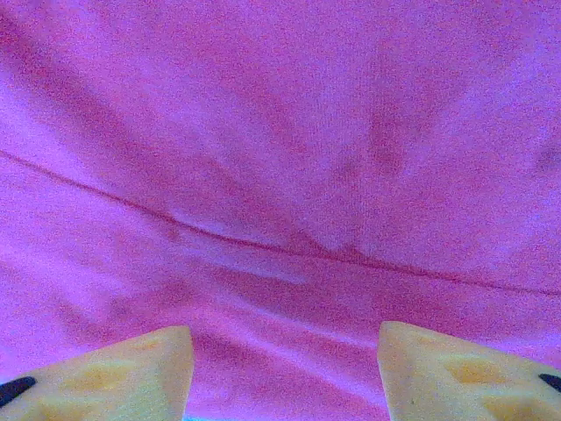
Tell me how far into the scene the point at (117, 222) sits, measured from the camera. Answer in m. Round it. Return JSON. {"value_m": 0.10}
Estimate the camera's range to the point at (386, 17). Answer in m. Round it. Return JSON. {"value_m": 0.08}
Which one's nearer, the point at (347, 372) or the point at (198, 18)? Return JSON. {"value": "point at (198, 18)"}
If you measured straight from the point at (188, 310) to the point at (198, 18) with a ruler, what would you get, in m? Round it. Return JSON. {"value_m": 0.08}
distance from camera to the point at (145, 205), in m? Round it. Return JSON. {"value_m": 0.10}
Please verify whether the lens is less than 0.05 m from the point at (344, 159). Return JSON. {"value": false}
